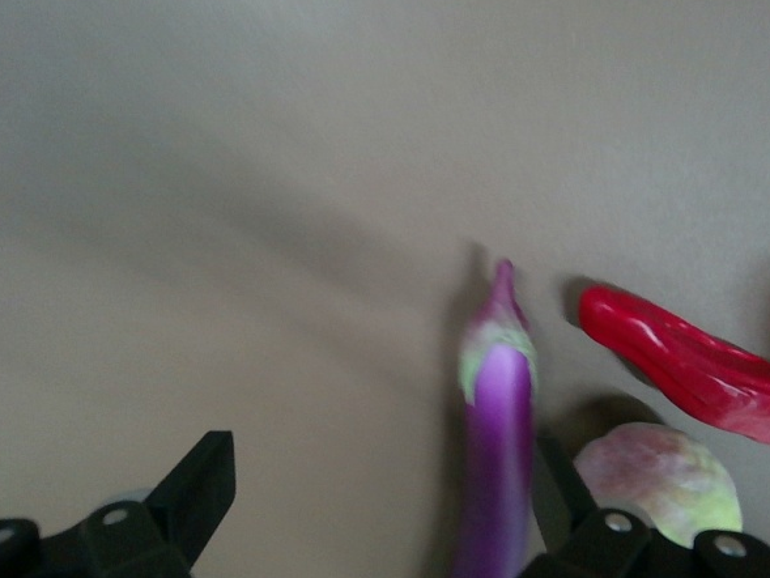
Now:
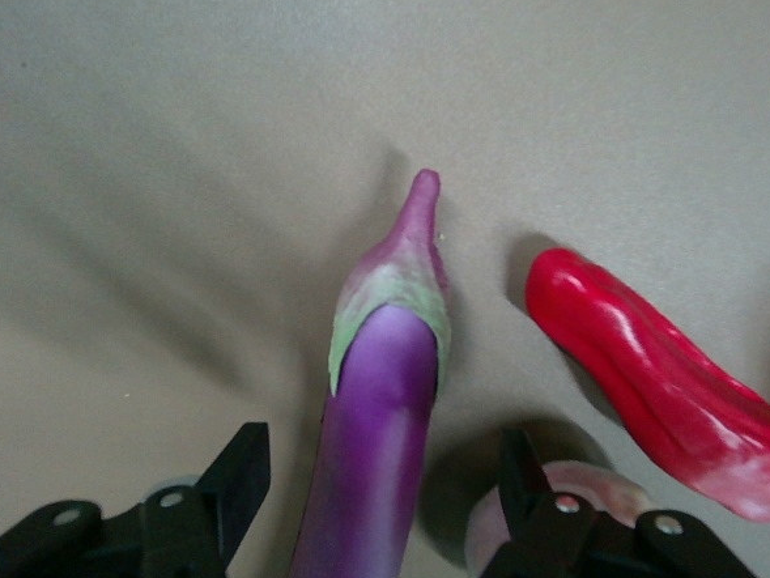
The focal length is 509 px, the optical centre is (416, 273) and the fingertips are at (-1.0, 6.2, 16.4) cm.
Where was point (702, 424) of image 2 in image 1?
[711, 384]
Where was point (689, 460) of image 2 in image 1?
[708, 408]
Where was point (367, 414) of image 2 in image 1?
[494, 413]
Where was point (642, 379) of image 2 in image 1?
[665, 362]
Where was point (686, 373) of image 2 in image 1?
[696, 352]
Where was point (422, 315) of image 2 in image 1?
[517, 348]
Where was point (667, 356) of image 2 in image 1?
[680, 344]
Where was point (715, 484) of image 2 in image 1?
[731, 421]
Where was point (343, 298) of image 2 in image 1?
[463, 343]
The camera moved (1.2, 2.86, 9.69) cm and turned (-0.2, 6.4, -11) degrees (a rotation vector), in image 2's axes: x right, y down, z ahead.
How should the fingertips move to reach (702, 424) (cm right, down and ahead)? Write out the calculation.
Match in image 1: (711, 384)
Lens distortion: small
Without the rotation = (711, 384) rotated by (0.2, -6.4, 11) degrees = (615, 422)
Disparity in x = 615 - 702 = -87 px
Pixels from centre = 615 - 416 = 199 px
Depth = (focal length · move right - pixels from centre · move ahead) / disparity = (509 · 1.2 - 199 · 9.69) / (-87) = (610.8 - 1928.31) / (-87) = -1317.51 / (-87) = 15.1 cm
Right of the camera ≈ 8.6 cm
Down from the camera ≈ 4.6 cm
Offset = (right, down, depth) - fingertips = (8.6, 4.6, 15.1) - (-1.0, 6.2, 16.4) = (9.6, -1.6, -1.3) cm
Between the fingers? no
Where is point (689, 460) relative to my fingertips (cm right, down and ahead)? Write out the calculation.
Match in image 1: (708, 408)
Lens distortion: small
Without the rotation = (708, 408) rotated by (0.2, -6.4, 11) degrees = (608, 444)
Disparity in x = 608 - 689 = -81 px
Pixels from centre = 608 - 416 = 192 px
Depth = (focal length · move right - pixels from centre · move ahead) / disparity = (509 · 1.2 - 192 · 9.69) / (-81) = (610.8 - 1860.48) / (-81) = -1249.68 / (-81) = 15.4 cm
Right of the camera = (x - centre x) · depth / focal length = (689 - 416) · 15.4 / 509 = 8.3 cm
Down from the camera = (y - centre y) · depth / focal length = (460 - 273) · 15.4 / 509 = 5.7 cm
Offset = (right, down, depth) - fingertips = (8.3, 5.7, 15.4) - (-1.0, 6.2, 16.4) = (9.3, -0.5, -1.0) cm
Between the fingers? no
